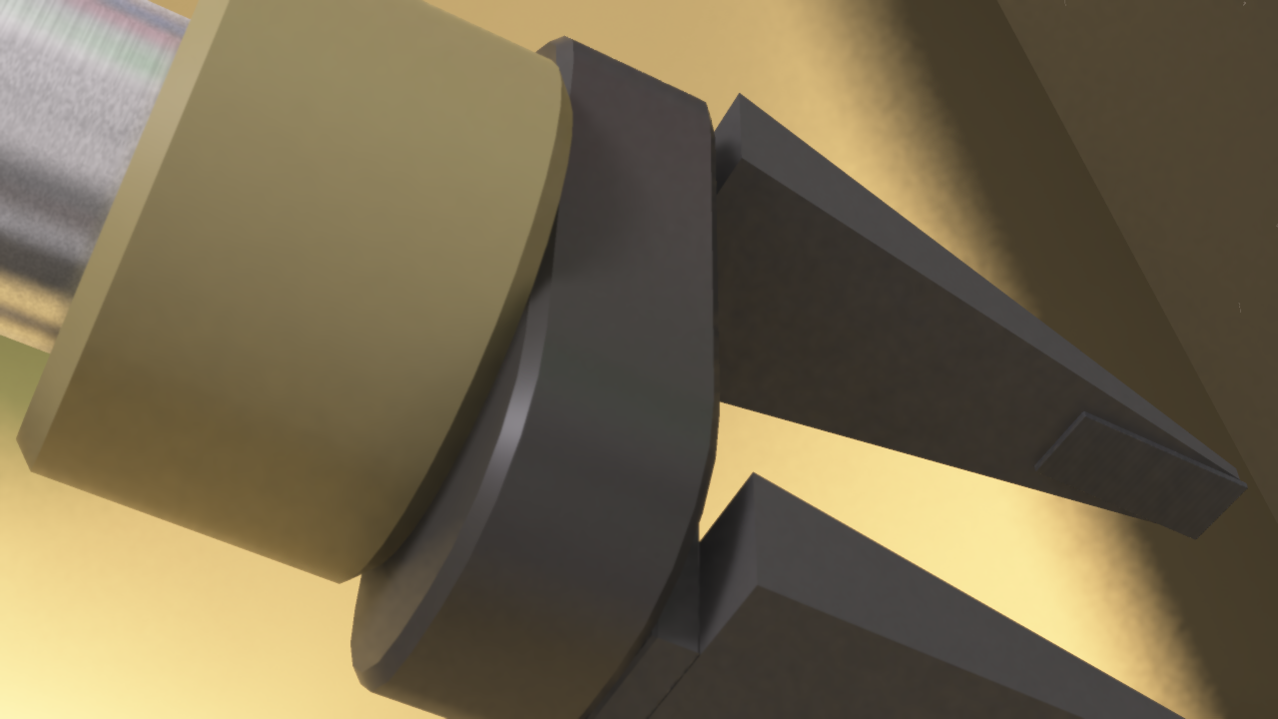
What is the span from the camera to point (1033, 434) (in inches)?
11.56

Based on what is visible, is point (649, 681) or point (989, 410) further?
point (989, 410)

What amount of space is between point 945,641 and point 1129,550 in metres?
0.214

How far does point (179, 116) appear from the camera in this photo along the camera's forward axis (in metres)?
0.196

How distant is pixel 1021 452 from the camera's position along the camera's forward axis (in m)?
0.296

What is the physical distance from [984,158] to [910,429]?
0.708 ft

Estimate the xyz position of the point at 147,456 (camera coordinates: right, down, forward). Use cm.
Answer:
(-5.5, 1.1, 20.8)

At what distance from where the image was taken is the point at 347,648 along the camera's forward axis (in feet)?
1.306

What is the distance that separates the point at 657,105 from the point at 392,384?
0.219 feet

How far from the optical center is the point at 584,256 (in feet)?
0.711

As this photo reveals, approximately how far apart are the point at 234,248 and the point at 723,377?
0.353ft

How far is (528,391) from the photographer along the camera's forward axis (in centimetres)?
19.8

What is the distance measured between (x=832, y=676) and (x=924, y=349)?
85mm

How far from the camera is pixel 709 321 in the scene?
22.0 cm

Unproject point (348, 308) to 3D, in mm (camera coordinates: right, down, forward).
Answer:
(-31, -6, 201)

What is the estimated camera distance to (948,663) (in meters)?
0.211

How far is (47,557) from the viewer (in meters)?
0.413

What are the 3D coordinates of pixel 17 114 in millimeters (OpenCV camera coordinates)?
(-68, -27, 204)

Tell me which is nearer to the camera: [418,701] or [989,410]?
[418,701]

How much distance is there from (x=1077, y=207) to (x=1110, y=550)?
107mm

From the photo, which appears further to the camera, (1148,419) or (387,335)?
(1148,419)
